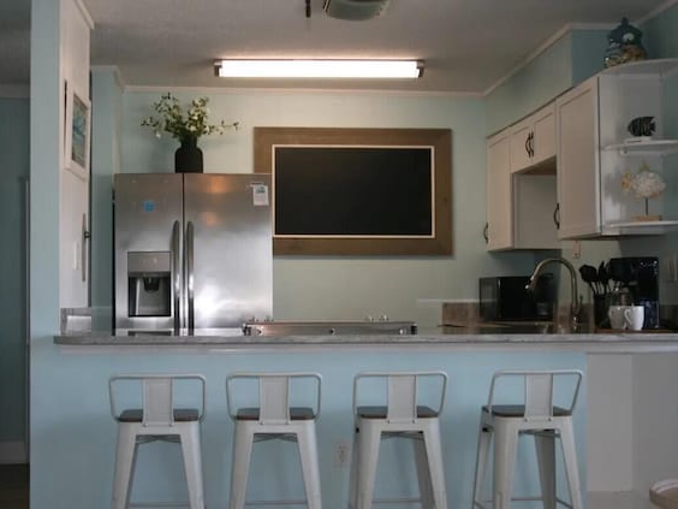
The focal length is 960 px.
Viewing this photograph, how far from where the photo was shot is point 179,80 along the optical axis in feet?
19.6

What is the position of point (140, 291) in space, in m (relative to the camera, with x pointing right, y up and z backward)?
(-1.15, -0.21, -5.52)

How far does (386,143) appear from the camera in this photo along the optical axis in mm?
6288

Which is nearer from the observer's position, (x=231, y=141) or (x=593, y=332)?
(x=593, y=332)

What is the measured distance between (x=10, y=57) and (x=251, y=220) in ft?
5.48

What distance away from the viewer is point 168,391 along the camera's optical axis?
362 cm

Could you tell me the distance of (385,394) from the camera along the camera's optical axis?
413 centimetres

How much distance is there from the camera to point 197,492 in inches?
143

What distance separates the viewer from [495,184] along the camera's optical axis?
6206 mm

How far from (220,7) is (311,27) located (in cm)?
53

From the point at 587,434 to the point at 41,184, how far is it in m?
2.68

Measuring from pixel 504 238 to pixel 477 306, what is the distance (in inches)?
22.0

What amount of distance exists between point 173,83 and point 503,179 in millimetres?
2165

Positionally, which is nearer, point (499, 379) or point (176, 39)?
point (499, 379)

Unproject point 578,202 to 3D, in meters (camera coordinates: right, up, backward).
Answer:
(1.18, 0.25, -4.74)

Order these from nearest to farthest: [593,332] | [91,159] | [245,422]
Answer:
[245,422] < [593,332] < [91,159]

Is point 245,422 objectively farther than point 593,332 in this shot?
No

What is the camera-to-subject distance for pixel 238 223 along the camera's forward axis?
557 cm

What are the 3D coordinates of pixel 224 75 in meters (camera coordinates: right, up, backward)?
(-0.66, 1.04, -5.55)

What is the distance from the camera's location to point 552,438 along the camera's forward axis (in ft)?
12.8

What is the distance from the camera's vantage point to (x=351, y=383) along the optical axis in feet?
13.5

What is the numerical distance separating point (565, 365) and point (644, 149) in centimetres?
108

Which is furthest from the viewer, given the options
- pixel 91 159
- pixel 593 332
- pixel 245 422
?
pixel 91 159
